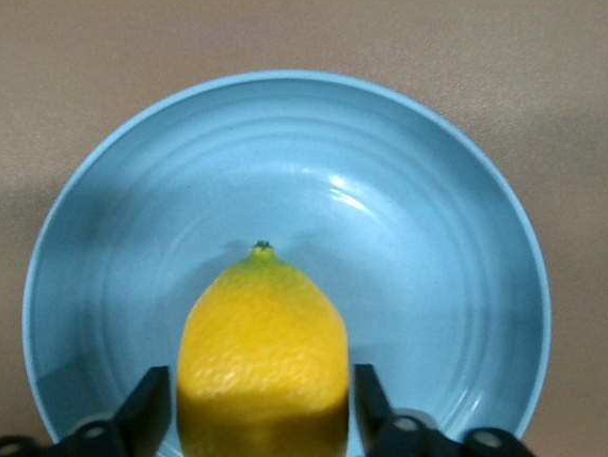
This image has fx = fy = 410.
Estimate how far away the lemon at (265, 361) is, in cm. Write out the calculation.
Actual span ≈ 5.5 cm
Edge pixels: (178, 361), (348, 361)
Apparent span = 348 − 178 = 170 px
Distance = focal length × actual span ÷ apparent span = 410 × 5.5 ÷ 170 = 13.3 cm
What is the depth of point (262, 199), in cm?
16.7
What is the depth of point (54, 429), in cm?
16.1
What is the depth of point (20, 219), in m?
0.18
